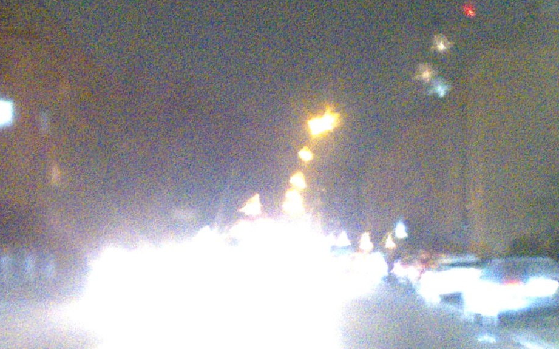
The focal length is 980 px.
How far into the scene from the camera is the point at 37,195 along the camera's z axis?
6237 centimetres

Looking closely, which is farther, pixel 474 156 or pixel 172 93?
pixel 474 156

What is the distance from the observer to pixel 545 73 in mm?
67491

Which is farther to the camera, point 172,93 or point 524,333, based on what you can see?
point 172,93

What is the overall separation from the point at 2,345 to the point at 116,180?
112 feet

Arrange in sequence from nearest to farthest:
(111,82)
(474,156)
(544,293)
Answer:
(544,293)
(111,82)
(474,156)

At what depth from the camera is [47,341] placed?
57.3 feet

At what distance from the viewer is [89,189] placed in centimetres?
7966

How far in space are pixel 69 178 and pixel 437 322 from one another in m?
45.6

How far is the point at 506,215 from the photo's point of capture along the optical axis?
220ft

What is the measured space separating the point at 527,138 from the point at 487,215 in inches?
231

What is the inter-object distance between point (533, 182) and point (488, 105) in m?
6.05

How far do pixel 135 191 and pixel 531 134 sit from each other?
2982cm

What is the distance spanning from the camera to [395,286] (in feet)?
160

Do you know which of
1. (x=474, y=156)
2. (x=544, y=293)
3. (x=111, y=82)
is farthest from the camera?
(x=474, y=156)

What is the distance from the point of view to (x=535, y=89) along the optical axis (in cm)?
6746

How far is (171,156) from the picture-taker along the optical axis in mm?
49262

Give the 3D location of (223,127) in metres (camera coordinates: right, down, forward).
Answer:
(-2.90, -2.29, 52.13)

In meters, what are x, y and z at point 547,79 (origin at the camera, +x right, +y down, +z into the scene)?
(18.71, -6.36, 67.39)

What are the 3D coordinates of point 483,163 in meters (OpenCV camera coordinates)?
(14.17, -0.78, 67.39)

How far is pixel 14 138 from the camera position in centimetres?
6211

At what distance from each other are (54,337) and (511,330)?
953 centimetres

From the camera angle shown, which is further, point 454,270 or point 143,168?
point 143,168
